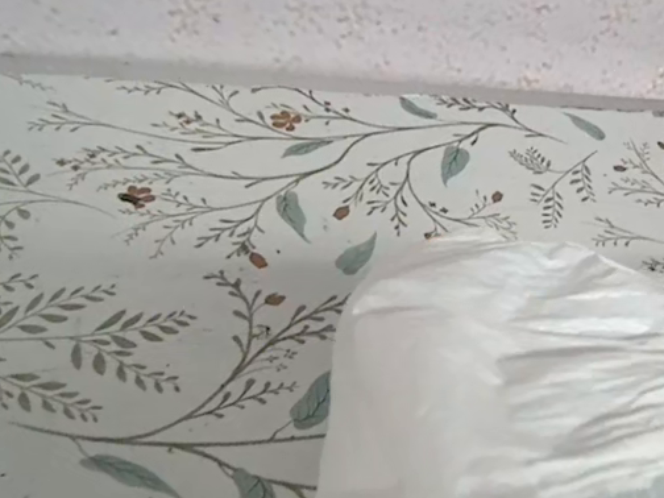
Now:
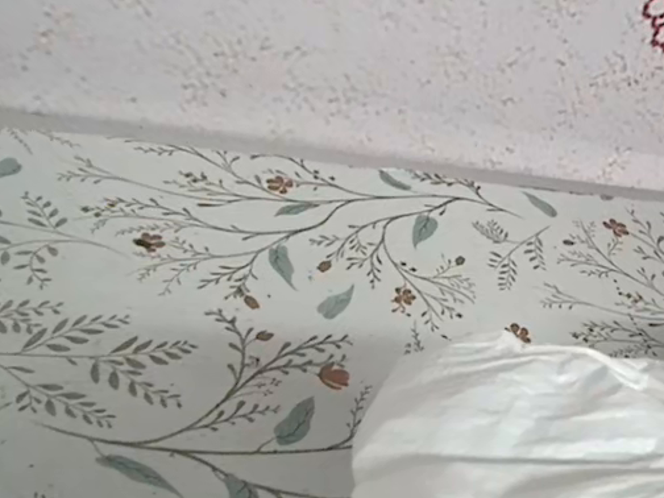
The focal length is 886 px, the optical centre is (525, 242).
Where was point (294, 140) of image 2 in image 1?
[301, 68]
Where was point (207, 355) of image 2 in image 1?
[208, 326]
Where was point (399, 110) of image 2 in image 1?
[419, 26]
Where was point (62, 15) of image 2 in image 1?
out of view
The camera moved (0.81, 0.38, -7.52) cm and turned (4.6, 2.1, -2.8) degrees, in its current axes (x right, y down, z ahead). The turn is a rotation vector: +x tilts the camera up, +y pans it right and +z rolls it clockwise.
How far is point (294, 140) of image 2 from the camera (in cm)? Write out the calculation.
Same point in image 1: (301, 68)
Lens distortion: small, but non-square pixels can throw off triangulation
Estimated depth ≈ 61.7 cm
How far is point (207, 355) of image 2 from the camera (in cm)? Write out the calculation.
Same point in image 1: (208, 326)
Lens distortion: small, but non-square pixels can throw off triangulation
Estimated depth ≈ 44.5 cm
